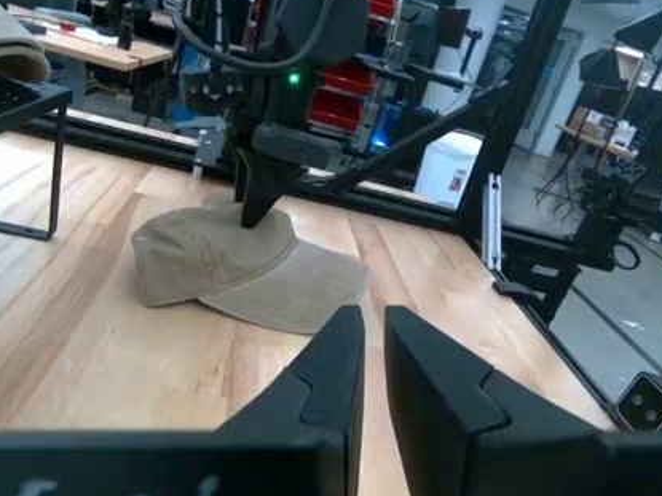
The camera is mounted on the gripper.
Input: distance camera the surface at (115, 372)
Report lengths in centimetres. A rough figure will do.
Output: Around 34 centimetres.
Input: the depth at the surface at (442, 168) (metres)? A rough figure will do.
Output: Approximately 4.00 metres.
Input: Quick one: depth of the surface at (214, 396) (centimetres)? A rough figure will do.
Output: I'd say 34 centimetres.
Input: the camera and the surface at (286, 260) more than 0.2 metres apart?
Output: Yes
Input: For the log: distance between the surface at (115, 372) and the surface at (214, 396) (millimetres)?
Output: Somewhere around 66 millimetres.
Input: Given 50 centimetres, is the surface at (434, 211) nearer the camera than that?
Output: No
